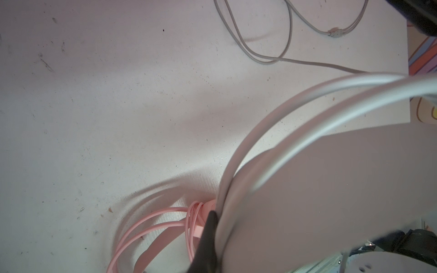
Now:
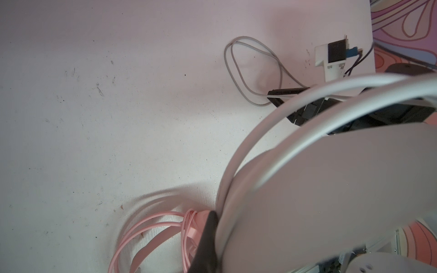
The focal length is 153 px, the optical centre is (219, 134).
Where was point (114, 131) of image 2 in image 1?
[80, 118]
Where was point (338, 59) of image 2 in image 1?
moved
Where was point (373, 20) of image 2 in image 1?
out of view
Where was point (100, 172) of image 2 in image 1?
[72, 173]
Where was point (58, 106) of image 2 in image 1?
out of view
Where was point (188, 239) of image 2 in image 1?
[194, 239]
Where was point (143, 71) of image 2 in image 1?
[104, 30]
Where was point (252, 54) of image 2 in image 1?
out of view
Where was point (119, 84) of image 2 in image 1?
[72, 52]
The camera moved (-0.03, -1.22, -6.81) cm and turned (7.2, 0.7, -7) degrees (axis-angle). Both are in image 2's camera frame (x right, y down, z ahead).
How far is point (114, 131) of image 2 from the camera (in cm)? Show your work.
Match in image 1: (80, 118)
Lens distortion: small
Corrected for the turn = (80, 118) rotated by (-7.2, -0.7, 7) degrees = (80, 120)
Disparity in x = 80 - 114 = -34 px
Pixels from centre = 80 - 219 = -139 px
Depth = (focal length × move right - pixels from centre × move ahead) / disparity = (153 × (-0.03) - (-139) × (-6.81)) / (-34) = (-4.59 - 946.59) / (-34) = -951.18 / (-34) = 28.0 cm
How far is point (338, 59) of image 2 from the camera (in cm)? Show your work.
Match in image 1: it moved, so can't triangulate
Depth by eye ≈ 26.2 cm
